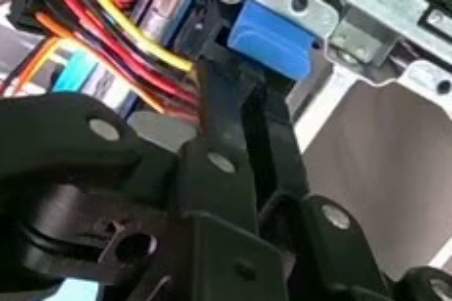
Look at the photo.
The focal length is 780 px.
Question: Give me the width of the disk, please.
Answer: 1.0 cm

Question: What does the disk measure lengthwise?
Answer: 1.7 cm

